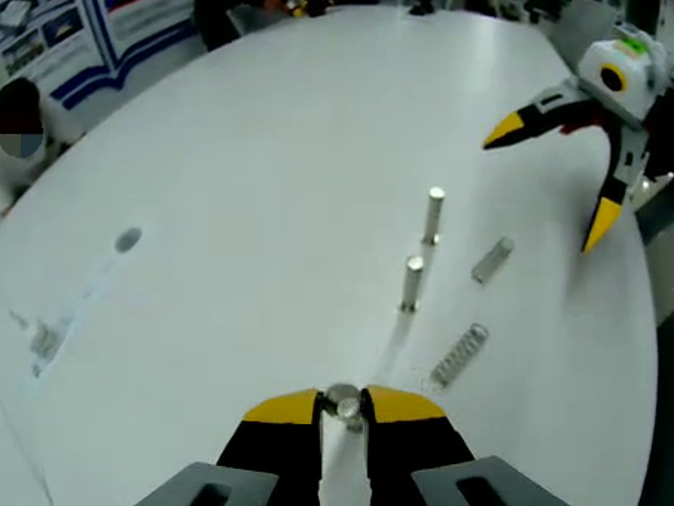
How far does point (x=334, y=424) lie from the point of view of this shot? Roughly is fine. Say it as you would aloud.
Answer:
Twenty centimetres.
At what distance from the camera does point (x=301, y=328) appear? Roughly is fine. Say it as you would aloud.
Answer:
Twenty-five centimetres.
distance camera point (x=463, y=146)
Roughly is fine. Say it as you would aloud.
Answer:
Thirty-eight centimetres.
